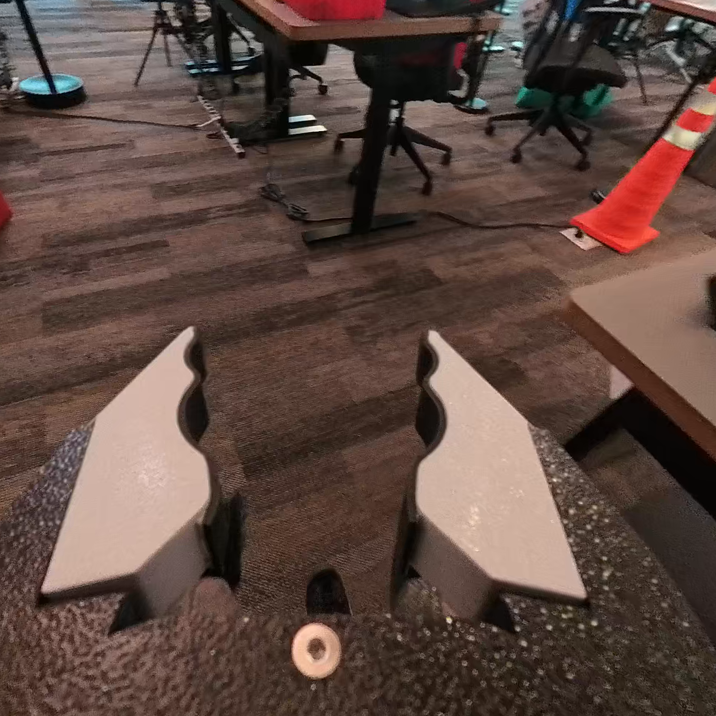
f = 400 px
The picture puts the surface at (x=164, y=76) at a depth of two hundred ninety-two centimetres.
Measured point to point, the surface at (x=626, y=414) and the surface at (x=448, y=399) are sixty-six centimetres apart.
In this photo, of the surface at (x=448, y=399) and the surface at (x=655, y=39), the one closer to the camera is the surface at (x=448, y=399).
The picture puts the surface at (x=591, y=389) at a depth of one hundred forty-seven centimetres.
